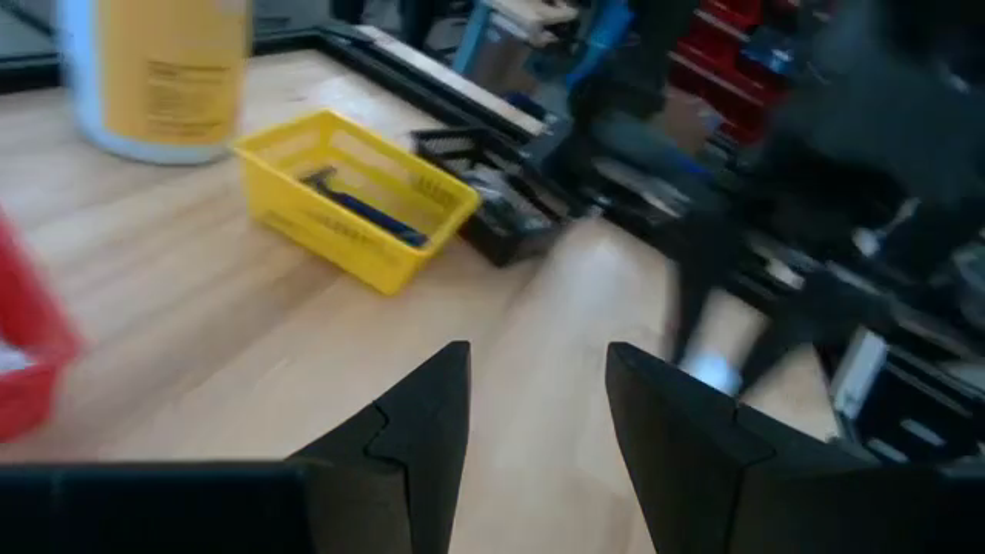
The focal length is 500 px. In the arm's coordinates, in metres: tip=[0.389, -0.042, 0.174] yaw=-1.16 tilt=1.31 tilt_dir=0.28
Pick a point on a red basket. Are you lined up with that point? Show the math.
Red basket: pixel (36, 328)
Spot straight below the gripper: below the image
Offset right in the image: about -0.161 m
Offset up in the image: about 0.080 m
Image right, in the arm's axes = (cos(yaw), sin(yaw)) = (cos(-1.16), sin(-1.16)) = (0.399, -0.917)
Image up, in the arm's axes = (-sin(yaw), cos(yaw)) = (0.917, 0.399)
Move = offset right * image right + offset up * image up = -0.161 * (0.399, -0.917) + 0.080 * (0.917, 0.399) = (0.009, 0.180) m
New position = tip + move = (0.389, -0.042) + (0.009, 0.180) = (0.398, 0.138) m
Length of the move = sqrt(0.009^2 + 0.180^2) = 0.180 m
Lined up (within 0.02 m)? 0.180 >= 0.02, so no
